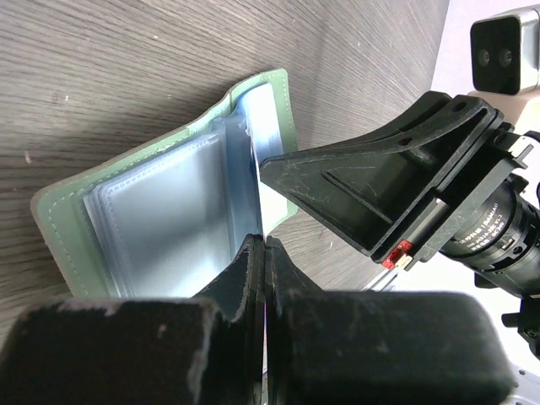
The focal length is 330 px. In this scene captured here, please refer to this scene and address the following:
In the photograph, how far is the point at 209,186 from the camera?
163 millimetres

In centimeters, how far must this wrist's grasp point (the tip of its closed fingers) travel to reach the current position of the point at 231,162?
4.6

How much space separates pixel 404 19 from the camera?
39.0 cm

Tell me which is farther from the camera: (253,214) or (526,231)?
(526,231)

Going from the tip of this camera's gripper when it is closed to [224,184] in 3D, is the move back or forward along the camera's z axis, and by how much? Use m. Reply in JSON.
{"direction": "forward", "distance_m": 0.021}

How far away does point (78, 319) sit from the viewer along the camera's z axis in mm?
32

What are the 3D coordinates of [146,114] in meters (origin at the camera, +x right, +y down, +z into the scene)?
(-0.052, -0.037, 0.137)

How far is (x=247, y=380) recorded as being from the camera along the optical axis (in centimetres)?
6.7

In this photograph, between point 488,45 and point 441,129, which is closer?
point 441,129

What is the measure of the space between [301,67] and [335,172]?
0.088 meters

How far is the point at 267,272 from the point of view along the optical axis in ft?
0.320

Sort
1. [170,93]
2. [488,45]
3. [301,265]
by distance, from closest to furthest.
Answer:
[170,93], [488,45], [301,265]

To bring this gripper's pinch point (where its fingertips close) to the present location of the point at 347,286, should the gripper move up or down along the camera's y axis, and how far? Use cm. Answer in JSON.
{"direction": "down", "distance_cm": 8.8}

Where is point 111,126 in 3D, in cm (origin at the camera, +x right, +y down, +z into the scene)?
(-6.1, -3.0, 12.6)

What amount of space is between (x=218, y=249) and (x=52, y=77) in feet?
0.347

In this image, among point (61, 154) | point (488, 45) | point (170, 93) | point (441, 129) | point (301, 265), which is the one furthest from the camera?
point (301, 265)

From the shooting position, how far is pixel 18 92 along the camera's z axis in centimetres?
9.9

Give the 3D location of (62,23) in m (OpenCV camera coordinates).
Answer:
(-0.067, -0.058, 0.105)

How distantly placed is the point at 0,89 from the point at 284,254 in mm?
100

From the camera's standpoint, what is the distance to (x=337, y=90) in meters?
0.281

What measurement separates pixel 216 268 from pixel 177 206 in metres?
0.047

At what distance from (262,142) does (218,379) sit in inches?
6.54

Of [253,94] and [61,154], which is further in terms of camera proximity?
[253,94]

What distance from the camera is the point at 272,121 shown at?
20.1cm

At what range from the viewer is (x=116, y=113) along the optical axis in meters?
0.126

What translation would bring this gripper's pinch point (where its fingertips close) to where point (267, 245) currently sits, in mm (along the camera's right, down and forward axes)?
(2, -2, -23)

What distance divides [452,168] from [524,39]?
0.077 metres
